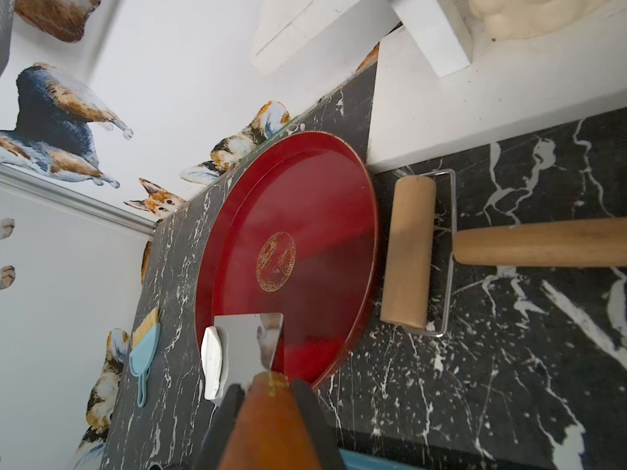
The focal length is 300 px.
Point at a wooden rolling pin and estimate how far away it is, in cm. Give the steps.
Location: (625, 242)
Edges: (566, 221), (568, 266)
Size in pixels = sqrt((568 - 566)**2 + (266 - 221)**2) = 45 px
Real size ~ 2.3 cm
Distance from the camera = focal length * real size / size in pixels = 300 * 2.3 / 45 = 15.3 cm
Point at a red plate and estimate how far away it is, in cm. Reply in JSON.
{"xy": [293, 240], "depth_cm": 36.1}
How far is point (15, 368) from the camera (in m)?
0.608
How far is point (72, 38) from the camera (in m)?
0.402
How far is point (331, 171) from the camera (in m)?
0.344
